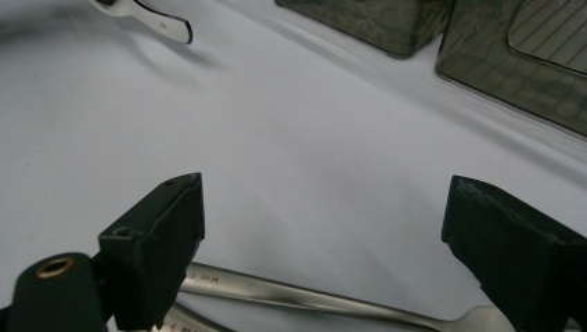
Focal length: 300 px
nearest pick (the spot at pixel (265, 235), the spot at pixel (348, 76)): the spot at pixel (265, 235)
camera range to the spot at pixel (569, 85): 14 centimetres
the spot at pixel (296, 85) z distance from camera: 20 centimetres
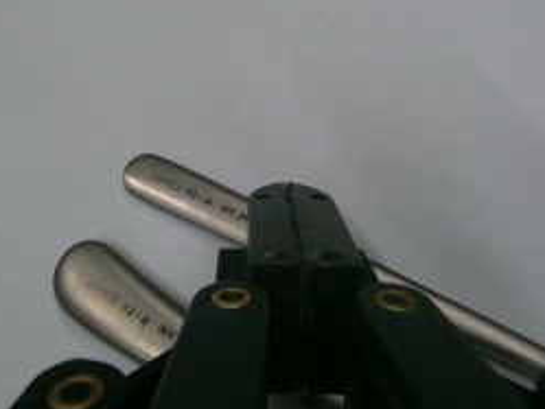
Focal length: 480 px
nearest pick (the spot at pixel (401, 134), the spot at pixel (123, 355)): the spot at pixel (123, 355)
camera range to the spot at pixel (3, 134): 13 centimetres
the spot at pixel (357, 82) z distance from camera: 14 centimetres
